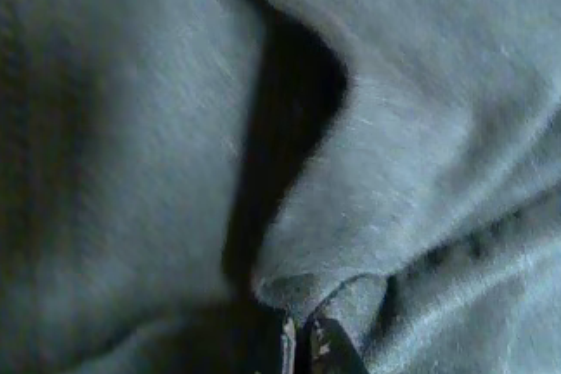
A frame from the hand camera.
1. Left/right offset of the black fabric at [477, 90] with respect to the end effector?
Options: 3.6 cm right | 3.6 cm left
3.6 cm right
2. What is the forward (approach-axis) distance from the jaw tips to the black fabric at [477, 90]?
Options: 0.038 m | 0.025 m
0.038 m
